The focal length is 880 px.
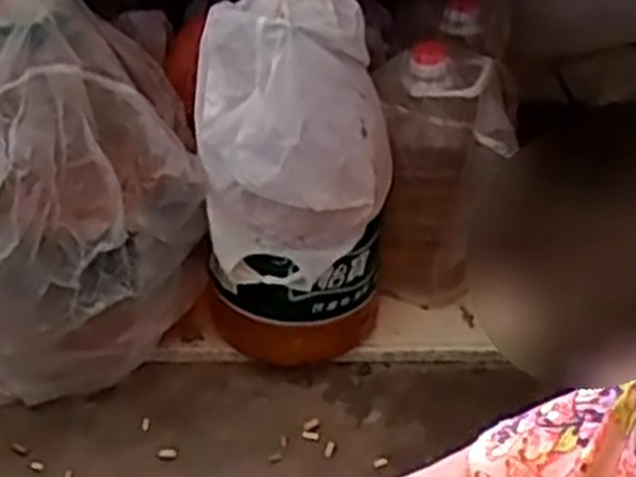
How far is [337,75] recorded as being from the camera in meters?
0.956

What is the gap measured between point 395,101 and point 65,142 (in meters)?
0.414

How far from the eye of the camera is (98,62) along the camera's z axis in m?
0.955

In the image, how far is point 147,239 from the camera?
1.049 meters

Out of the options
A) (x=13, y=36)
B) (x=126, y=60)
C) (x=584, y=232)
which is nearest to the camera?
(x=13, y=36)

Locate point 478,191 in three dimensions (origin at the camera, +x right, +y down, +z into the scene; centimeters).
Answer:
(21.2, -6.2, 116.4)

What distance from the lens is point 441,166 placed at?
113.8 centimetres

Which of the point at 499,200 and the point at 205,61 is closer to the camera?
the point at 205,61

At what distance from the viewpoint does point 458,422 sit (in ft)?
3.887

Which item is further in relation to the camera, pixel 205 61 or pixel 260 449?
pixel 260 449

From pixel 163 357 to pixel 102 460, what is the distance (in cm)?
17.0

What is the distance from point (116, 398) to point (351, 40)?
542 mm

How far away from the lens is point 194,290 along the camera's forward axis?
1.141 meters

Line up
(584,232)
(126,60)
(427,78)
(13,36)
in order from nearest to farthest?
(13,36) < (126,60) < (427,78) < (584,232)

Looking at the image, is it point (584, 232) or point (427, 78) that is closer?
point (427, 78)

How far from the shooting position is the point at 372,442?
1.073 metres

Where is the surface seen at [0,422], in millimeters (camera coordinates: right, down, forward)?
(-397, 230, 1102)

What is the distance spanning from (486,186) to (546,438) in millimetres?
895

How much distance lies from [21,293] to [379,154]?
1.454 ft

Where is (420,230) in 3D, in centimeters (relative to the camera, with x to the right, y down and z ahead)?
(14.2, -1.2, 122.0)

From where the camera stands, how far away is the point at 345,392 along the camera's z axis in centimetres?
115.0

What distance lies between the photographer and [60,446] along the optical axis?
1.083 metres

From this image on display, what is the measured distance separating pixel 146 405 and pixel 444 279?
1.491 feet
